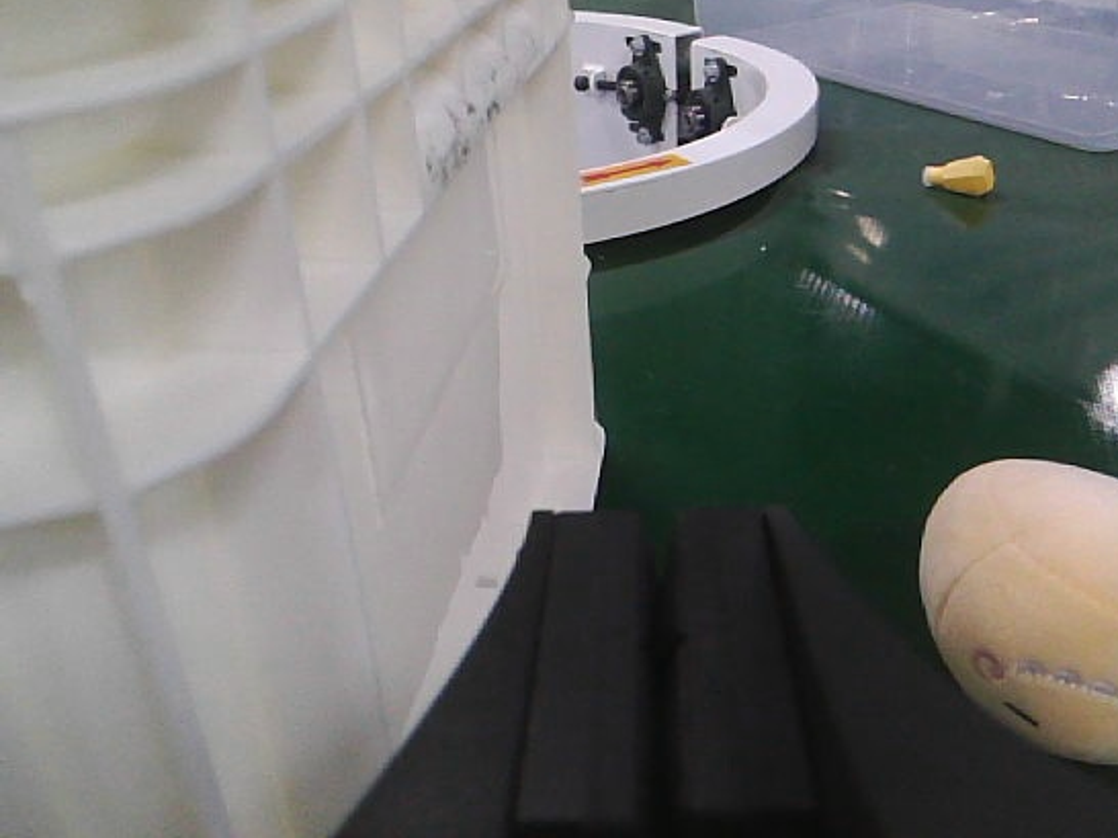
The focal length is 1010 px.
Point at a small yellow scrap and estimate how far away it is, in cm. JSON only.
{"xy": [961, 175], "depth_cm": 66.0}
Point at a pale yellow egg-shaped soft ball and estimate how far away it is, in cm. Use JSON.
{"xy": [1084, 613], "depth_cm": 24.4}
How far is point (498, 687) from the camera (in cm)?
8.2
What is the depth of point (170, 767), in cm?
11.8
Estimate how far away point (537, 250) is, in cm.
31.7
